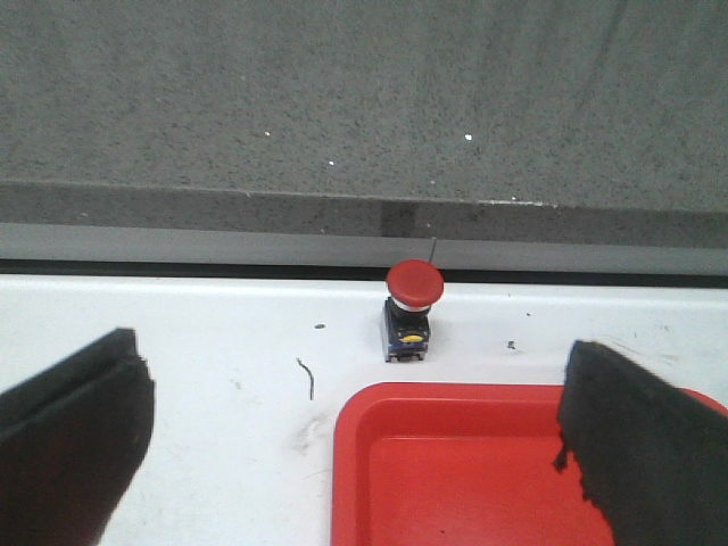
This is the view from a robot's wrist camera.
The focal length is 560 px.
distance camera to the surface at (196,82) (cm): 48
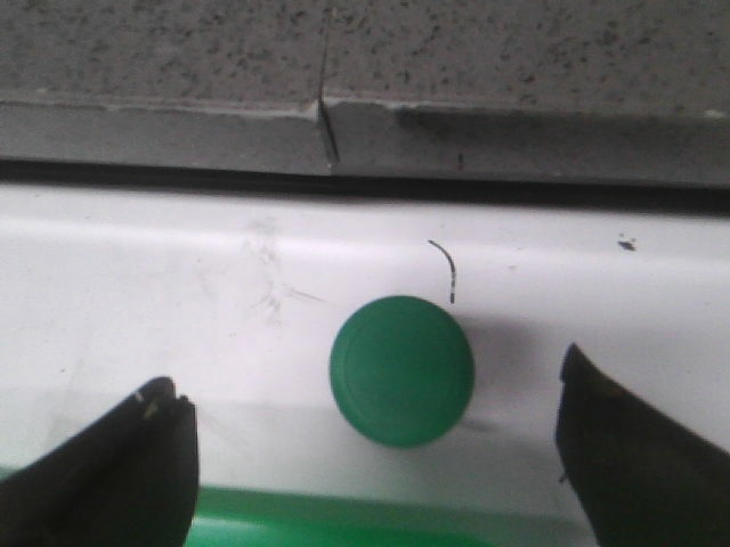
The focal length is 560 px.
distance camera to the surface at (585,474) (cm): 10
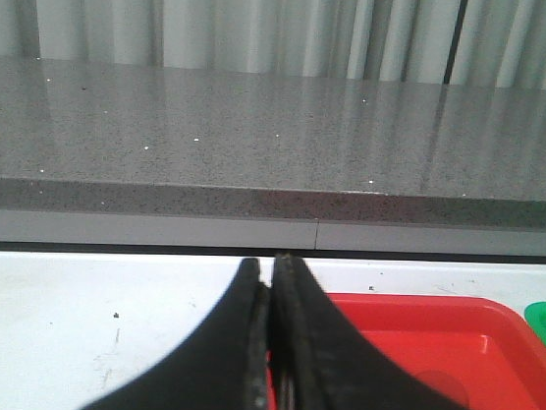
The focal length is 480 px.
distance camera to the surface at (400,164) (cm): 67
